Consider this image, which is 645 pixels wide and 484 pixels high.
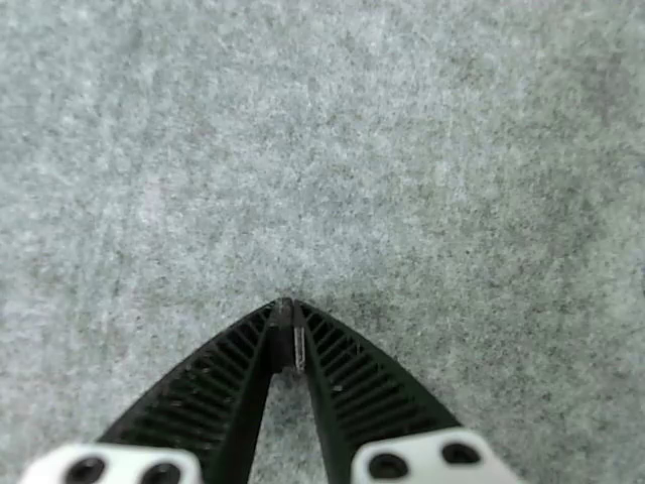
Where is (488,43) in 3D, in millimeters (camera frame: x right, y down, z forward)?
(46, -50, 119)

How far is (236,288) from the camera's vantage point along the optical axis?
12.2 cm

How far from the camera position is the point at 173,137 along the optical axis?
0.400 ft

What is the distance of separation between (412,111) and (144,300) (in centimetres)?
8.7

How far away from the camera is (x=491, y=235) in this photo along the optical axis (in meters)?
0.119

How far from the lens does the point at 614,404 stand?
0.119 m

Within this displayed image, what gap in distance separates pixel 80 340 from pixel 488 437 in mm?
111

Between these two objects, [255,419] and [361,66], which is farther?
[361,66]

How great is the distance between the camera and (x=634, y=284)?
0.388ft

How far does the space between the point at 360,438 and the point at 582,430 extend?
0.077 metres

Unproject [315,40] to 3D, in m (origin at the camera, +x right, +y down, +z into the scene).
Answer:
(0.001, -0.051, 0.120)

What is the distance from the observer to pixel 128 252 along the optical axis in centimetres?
12.3

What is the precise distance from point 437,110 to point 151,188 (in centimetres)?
7.8

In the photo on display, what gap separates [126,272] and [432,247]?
0.081 meters

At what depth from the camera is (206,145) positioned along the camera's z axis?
122 mm

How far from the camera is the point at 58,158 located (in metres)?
0.123

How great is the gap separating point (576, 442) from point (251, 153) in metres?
0.113

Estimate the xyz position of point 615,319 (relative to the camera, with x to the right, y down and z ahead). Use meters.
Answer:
(0.079, 0.021, 0.119)

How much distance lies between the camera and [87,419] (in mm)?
124

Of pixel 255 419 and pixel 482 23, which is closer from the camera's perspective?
pixel 255 419
